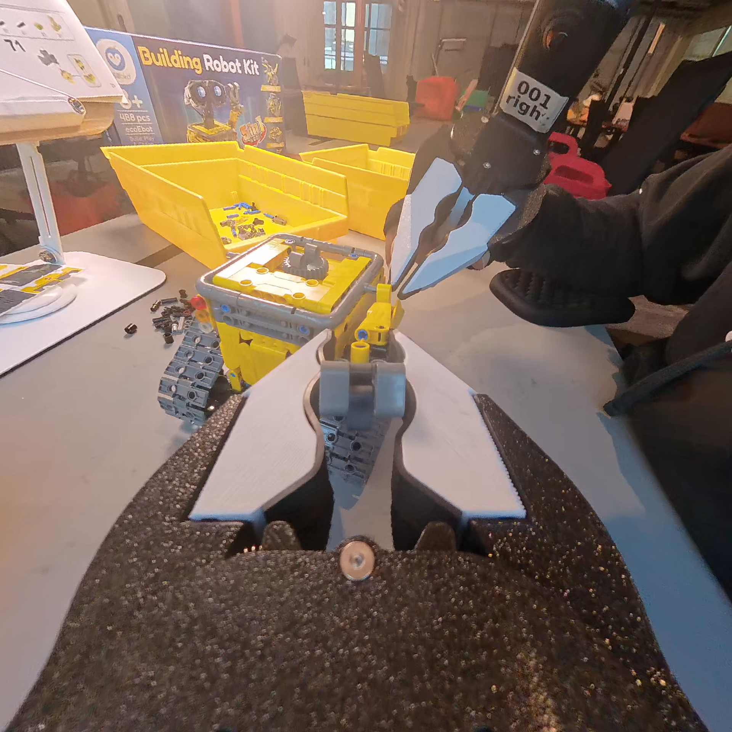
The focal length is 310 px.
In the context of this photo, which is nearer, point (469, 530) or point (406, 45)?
point (469, 530)

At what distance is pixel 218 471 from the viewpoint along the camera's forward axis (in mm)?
72

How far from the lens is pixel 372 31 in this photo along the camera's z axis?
4031 millimetres

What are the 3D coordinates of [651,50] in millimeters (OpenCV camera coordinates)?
(3837, -4242, 4130)

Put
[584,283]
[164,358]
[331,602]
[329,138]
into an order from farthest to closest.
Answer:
[329,138]
[584,283]
[164,358]
[331,602]

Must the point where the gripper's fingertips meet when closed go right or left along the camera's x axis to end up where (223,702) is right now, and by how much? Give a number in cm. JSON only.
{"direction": "left", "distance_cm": 1.8}

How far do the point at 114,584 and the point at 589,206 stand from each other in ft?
1.43

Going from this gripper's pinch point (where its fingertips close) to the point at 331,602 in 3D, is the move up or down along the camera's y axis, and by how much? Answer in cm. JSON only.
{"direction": "down", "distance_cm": 5.1}

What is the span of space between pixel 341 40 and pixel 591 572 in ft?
16.63

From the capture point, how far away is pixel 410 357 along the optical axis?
0.12 m

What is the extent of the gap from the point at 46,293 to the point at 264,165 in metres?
0.38

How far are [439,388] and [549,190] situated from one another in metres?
0.32

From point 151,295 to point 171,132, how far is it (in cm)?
34.2

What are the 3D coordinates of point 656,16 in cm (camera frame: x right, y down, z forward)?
(386.0, -465.1, 408.3)

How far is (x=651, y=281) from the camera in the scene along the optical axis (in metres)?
0.34

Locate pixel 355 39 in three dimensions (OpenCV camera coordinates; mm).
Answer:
(-120, -3742, 3523)

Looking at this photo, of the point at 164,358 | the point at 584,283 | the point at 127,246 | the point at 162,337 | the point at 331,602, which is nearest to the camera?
the point at 331,602

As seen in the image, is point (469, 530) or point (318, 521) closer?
point (469, 530)

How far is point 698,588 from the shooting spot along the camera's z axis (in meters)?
0.18

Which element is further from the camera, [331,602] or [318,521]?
[318,521]

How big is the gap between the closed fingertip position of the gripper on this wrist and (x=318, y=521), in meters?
0.12

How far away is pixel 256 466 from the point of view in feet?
0.24

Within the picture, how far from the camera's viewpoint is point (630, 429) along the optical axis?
0.881 ft

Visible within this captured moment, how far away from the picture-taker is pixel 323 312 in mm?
156

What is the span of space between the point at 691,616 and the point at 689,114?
3.824 feet

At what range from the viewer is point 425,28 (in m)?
4.12

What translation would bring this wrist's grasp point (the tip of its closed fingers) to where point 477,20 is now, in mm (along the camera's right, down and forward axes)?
(1463, -4532, 3891)
